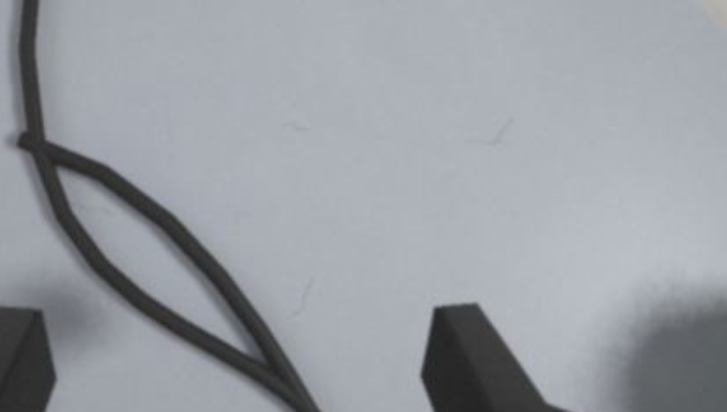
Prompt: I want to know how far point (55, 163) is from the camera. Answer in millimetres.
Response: Approximately 166 millimetres

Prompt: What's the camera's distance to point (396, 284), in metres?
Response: Approximately 0.187 metres

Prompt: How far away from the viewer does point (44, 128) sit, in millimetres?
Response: Approximately 166 millimetres

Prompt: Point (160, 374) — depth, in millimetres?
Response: Approximately 166 millimetres

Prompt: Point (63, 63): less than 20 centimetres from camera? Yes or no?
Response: Yes

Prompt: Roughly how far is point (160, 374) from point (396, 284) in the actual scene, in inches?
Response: Approximately 3.0 inches

